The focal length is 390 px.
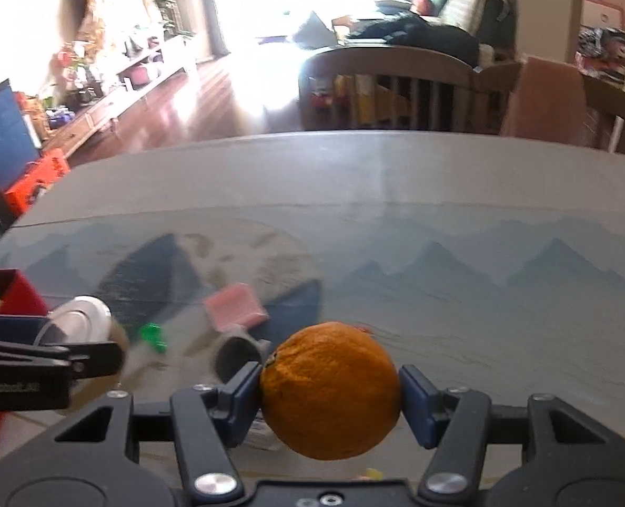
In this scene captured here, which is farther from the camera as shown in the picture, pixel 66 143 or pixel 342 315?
pixel 66 143

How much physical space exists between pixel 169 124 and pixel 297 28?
1.30 m

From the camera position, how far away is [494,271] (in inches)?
12.89

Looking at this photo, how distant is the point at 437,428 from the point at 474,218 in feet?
1.11

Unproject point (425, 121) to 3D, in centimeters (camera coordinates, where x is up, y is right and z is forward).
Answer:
(35.1, 29.2, 96.5)

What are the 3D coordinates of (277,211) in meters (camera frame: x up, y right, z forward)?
(0.046, -0.039, 0.430)

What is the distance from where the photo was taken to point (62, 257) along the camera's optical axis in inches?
16.90

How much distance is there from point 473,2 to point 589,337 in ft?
6.25

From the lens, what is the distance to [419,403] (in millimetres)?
100

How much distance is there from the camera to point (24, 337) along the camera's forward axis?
201 mm

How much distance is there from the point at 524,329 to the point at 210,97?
11.271ft

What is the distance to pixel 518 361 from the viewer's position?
0.26 m

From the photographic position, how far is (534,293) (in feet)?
0.99

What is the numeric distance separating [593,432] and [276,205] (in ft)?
1.32

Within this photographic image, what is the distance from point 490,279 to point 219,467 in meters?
0.31

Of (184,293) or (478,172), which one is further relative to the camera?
(478,172)

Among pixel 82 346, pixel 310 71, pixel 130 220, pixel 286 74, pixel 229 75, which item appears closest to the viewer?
pixel 82 346

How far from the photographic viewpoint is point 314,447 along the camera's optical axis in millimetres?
111

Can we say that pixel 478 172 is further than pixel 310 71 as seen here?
No

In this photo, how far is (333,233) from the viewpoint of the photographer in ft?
1.29

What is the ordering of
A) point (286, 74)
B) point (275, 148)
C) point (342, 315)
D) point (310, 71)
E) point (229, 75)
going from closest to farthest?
point (342, 315) < point (275, 148) < point (310, 71) < point (286, 74) < point (229, 75)

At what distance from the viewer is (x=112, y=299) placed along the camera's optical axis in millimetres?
361

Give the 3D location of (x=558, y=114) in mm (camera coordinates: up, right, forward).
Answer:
(343, 573, 755)
